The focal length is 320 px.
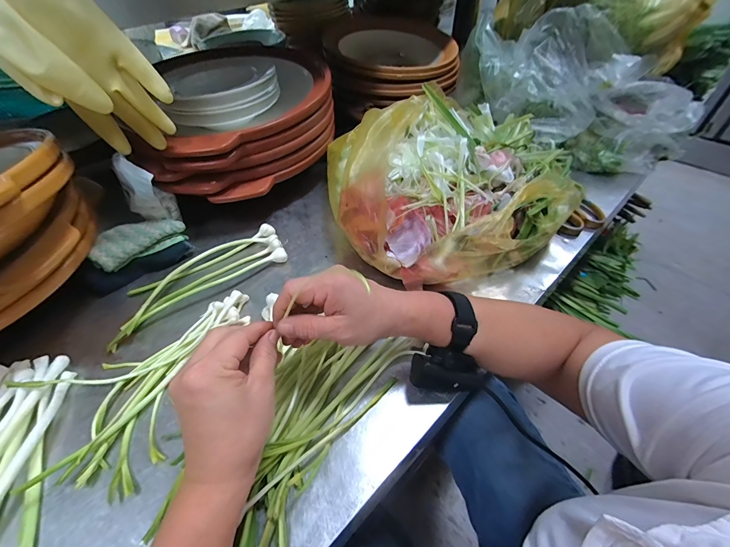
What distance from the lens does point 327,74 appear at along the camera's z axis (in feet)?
1.983

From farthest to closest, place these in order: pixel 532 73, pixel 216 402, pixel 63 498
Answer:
pixel 532 73 → pixel 63 498 → pixel 216 402

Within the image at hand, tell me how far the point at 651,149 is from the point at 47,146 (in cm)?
93.9

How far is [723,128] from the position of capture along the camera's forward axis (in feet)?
5.620

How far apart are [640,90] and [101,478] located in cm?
92.8

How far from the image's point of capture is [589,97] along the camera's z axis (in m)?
0.592

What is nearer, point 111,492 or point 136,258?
point 111,492

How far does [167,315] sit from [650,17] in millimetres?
908

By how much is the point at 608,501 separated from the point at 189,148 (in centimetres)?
60.1

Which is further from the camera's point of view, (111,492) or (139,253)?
(139,253)

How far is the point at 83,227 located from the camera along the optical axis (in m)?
0.443

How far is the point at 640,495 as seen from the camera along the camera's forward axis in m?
0.227

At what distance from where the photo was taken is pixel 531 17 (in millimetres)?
628

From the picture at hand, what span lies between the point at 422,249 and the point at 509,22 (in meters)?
0.613

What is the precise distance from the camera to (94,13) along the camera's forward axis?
34.4 centimetres

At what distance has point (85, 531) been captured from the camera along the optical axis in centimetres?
27.9

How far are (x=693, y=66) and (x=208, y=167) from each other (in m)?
0.938

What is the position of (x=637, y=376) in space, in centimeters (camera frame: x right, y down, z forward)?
(22.3, 8.5, 26.4)

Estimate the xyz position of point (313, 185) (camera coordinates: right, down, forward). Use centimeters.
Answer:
(-10.3, -17.7, 64.4)

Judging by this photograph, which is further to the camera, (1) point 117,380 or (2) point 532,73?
(2) point 532,73

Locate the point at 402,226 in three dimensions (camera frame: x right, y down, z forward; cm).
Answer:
(5.1, -6.5, 44.3)

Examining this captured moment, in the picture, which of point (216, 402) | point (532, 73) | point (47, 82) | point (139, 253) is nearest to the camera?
point (216, 402)

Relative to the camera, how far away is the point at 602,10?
1.764 feet
